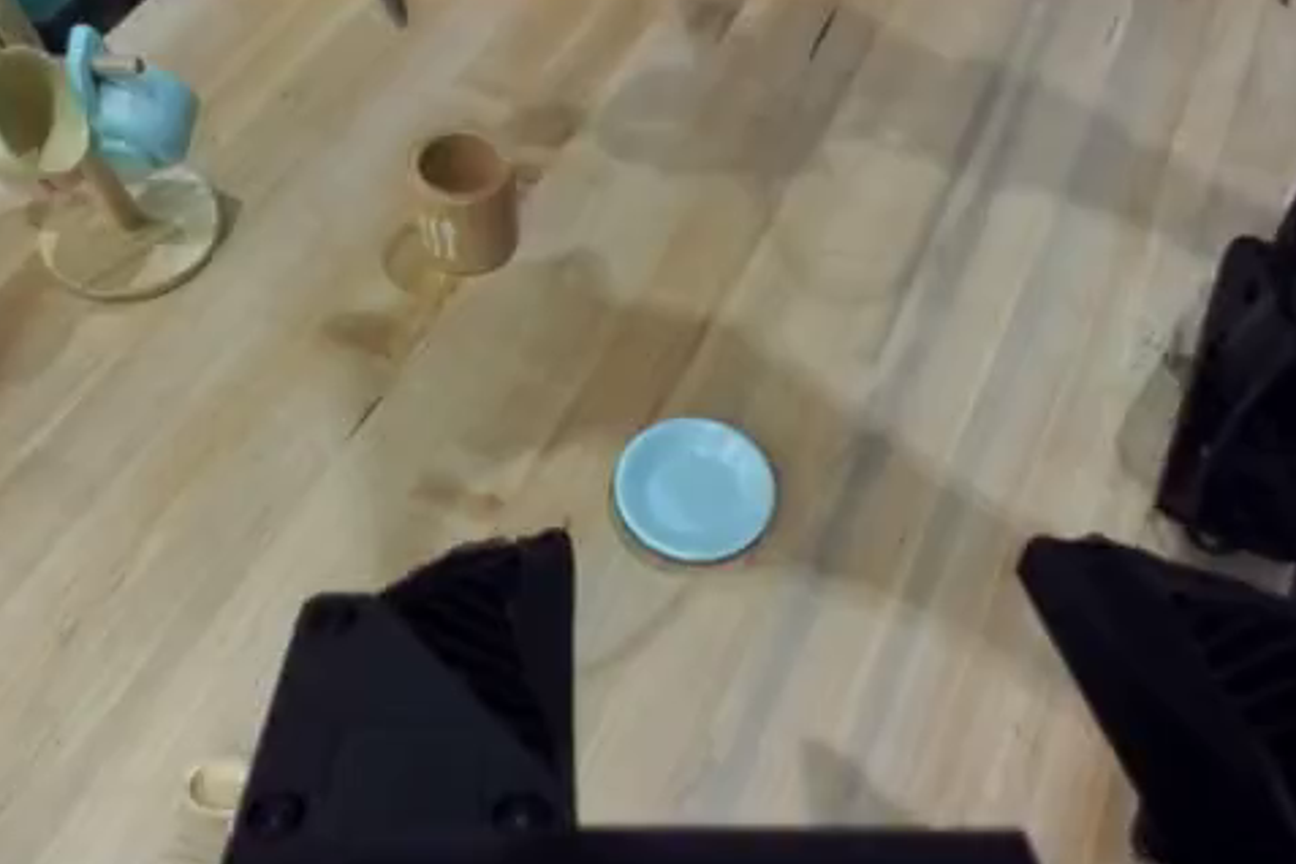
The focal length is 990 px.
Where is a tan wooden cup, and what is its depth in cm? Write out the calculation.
Position in the image: (463, 175)
Edge pixels: (460, 131), (468, 272)
Size in pixels = √((468 - 460)² + (272 - 131)²) = 141 px
True size ≈ 7.6 cm
Distance = focal length × true size / size in pixels = 990 × 7.6 / 141 = 53.4 cm
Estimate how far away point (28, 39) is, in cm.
44.6
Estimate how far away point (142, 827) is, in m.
0.424
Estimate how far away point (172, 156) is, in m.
0.493
